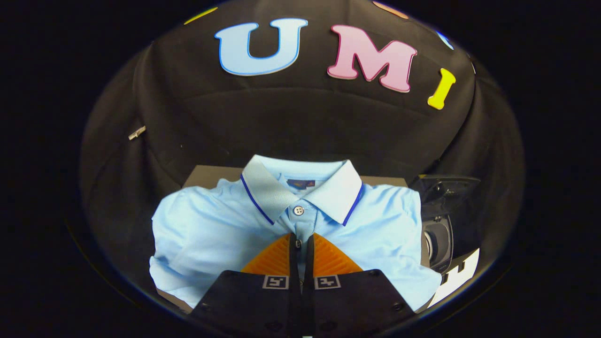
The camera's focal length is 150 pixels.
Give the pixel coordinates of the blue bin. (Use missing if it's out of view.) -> missing
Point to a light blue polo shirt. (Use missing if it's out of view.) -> (211, 234)
